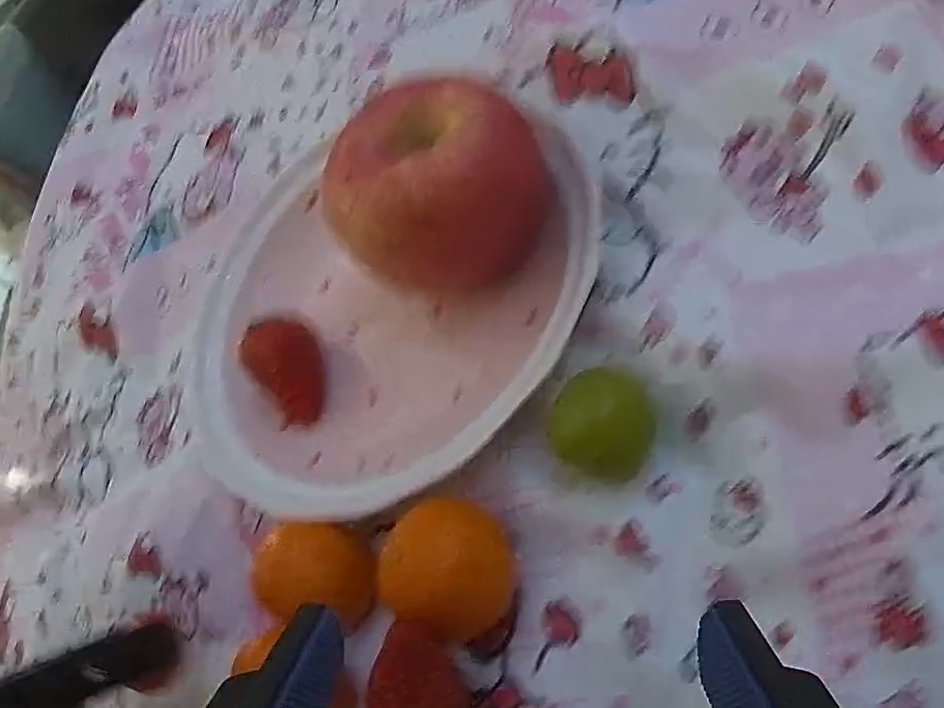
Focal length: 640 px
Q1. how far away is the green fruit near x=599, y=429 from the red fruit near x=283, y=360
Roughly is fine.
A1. 137 mm

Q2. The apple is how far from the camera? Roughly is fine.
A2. 189 mm

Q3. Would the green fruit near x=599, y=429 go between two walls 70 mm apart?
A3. yes

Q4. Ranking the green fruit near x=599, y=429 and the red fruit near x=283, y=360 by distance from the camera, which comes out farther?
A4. the red fruit

